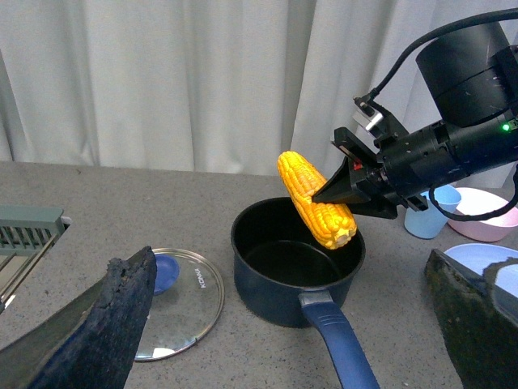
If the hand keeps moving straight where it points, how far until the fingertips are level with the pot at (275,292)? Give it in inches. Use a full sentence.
The pot at (275,292) lies ahead of the gripper tips, along the gripper axis, by 6.9 in.

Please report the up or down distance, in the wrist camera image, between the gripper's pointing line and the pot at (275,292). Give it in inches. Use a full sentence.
On the wrist cam picture, the pot at (275,292) is away from where the fingers aim, vertically, by 7.8 in down.

